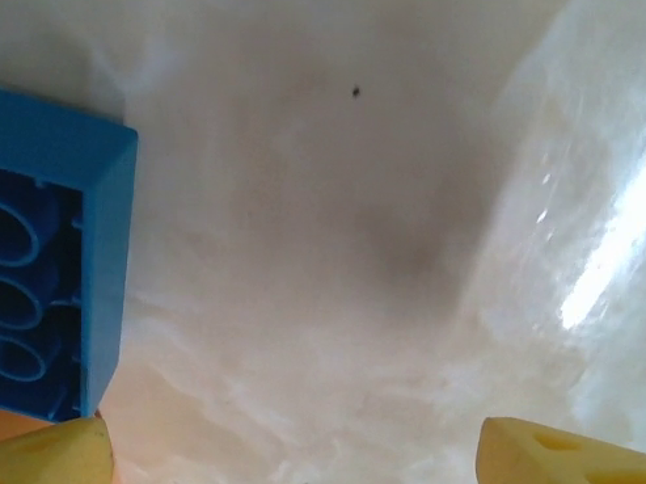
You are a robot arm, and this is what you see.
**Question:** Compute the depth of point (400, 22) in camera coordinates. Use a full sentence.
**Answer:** The camera is separated from point (400, 22) by 7.6 cm.

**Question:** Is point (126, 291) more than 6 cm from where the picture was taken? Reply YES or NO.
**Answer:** YES

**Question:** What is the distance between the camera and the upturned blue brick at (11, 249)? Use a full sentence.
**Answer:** Looking through the camera, the upturned blue brick at (11, 249) is about 8.1 cm away.

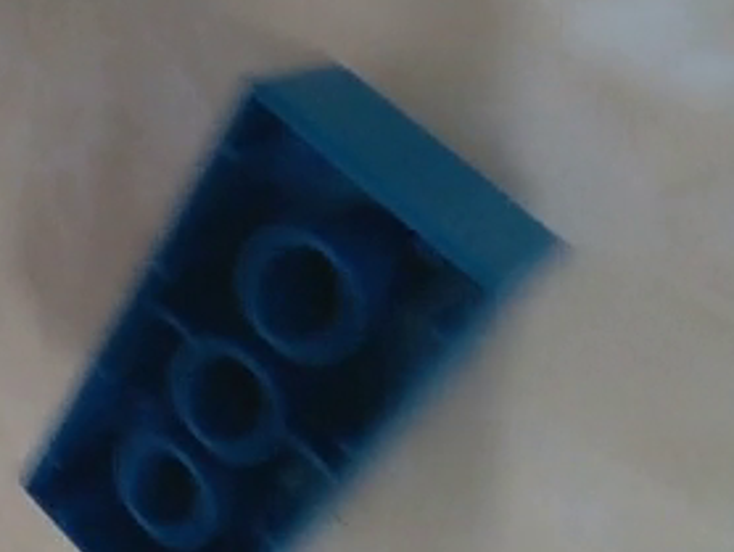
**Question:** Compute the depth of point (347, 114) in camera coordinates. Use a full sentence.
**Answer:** The camera is separated from point (347, 114) by 10.4 cm.

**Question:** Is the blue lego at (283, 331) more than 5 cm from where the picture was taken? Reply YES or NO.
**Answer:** YES

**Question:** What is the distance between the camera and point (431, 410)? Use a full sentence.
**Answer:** Looking through the camera, point (431, 410) is about 12.6 cm away.

